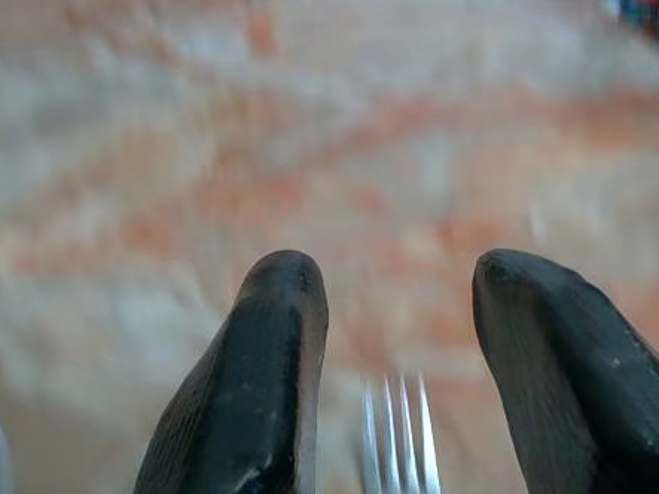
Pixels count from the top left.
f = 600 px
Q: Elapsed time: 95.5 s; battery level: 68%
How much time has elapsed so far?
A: The elapsed time is 95.5 s.
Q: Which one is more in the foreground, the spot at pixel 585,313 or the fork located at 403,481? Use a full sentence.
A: Of the spot at pixel 585,313 and the fork located at 403,481, the lower depth value goes to the spot at pixel 585,313.
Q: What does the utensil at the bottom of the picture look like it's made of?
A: Shiny metal
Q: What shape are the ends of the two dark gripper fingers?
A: Rounded and tapered
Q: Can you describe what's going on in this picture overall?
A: Two black gripper fingers reach in from the bottom of the view, with the tines of a silver fork visible between them. Behind them is a blurry surface mottled in pale grey, cream and reddish orange.
